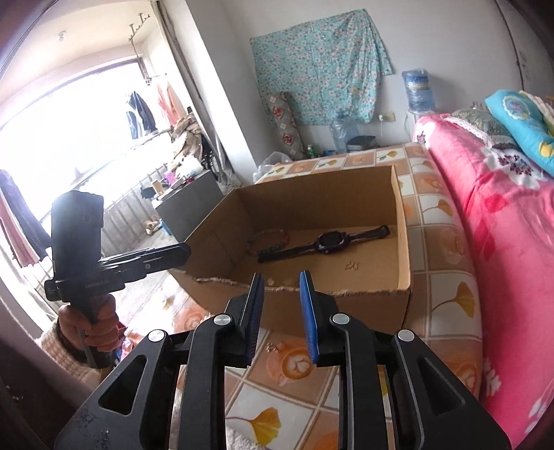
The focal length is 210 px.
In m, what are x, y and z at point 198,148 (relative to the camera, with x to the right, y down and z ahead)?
(-0.840, -0.789, 1.889)

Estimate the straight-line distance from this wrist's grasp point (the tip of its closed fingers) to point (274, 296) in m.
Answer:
0.062

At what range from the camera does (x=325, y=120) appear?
1.918 metres

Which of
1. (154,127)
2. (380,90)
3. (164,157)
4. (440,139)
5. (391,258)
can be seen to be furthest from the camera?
(164,157)

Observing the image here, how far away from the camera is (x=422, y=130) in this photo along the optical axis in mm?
611

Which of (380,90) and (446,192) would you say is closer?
(446,192)

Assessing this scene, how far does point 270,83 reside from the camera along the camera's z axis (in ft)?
6.003

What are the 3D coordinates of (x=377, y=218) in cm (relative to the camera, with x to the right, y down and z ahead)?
(16.1, -1.5, 34.1)

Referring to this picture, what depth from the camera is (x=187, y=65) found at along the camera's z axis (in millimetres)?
1404

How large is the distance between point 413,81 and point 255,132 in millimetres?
1530

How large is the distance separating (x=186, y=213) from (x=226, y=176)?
65.8 centimetres

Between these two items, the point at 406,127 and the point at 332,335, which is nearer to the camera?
the point at 332,335

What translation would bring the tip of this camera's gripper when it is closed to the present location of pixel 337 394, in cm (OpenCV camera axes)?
(5.6, 13.9, 3.9)

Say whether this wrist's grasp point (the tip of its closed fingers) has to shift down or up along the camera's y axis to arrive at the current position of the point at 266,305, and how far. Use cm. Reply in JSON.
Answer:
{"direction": "down", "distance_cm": 4.2}

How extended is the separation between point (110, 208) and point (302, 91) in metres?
2.444

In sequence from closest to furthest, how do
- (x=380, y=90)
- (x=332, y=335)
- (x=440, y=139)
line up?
1. (x=332, y=335)
2. (x=440, y=139)
3. (x=380, y=90)

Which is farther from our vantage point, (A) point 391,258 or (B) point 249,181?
(B) point 249,181

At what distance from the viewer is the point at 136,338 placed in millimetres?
310

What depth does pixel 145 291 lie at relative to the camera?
1.310 meters

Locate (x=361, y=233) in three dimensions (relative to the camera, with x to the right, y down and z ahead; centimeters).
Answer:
(13.1, 1.0, 34.2)

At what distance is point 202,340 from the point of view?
2.53 inches

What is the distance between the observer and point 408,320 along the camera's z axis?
0.202m

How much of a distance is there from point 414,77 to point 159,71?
3.087 m

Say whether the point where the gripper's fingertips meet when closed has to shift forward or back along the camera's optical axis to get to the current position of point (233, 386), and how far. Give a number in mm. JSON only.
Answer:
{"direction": "forward", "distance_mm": 79}

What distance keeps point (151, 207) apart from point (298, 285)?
261.9 cm

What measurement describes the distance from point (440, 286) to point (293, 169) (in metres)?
0.597

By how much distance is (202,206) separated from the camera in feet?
5.407
